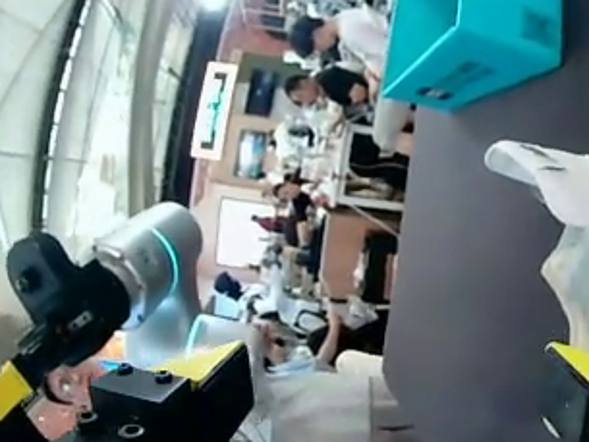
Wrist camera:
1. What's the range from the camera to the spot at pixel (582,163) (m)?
approximately 0.19 metres
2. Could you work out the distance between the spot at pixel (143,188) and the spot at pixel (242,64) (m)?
approximately 2.63 metres
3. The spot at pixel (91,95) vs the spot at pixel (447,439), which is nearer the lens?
the spot at pixel (447,439)
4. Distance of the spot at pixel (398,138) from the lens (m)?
approximately 2.45 metres
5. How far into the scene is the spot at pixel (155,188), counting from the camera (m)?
approximately 6.82 metres
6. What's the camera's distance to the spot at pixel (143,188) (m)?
approximately 6.71 metres
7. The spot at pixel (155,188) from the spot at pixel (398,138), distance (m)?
approximately 5.35 metres
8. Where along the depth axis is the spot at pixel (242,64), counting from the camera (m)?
approximately 6.25 metres
